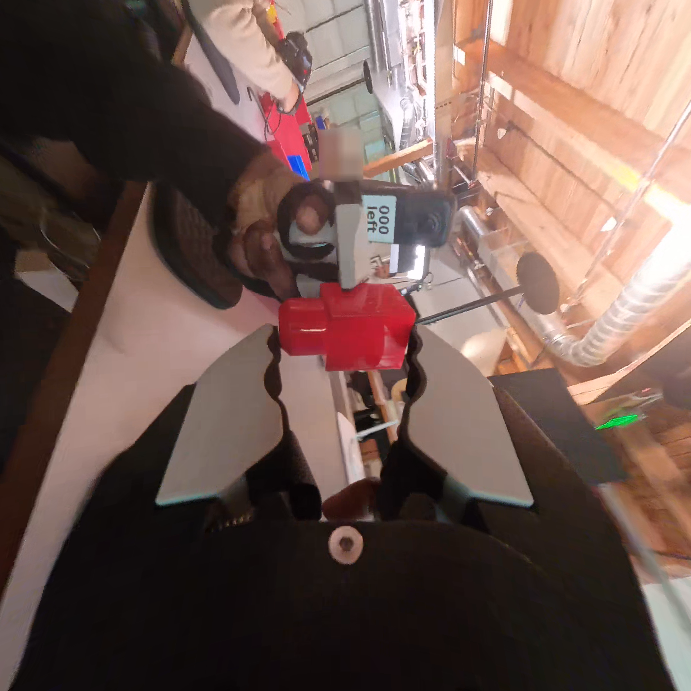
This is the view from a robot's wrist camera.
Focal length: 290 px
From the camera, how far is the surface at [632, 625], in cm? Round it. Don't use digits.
Four centimetres.

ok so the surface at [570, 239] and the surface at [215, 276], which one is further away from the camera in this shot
The surface at [570, 239].

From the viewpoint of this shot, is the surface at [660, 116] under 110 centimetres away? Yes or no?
No.

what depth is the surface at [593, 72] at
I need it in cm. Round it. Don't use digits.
Two hundred sixty-seven centimetres.

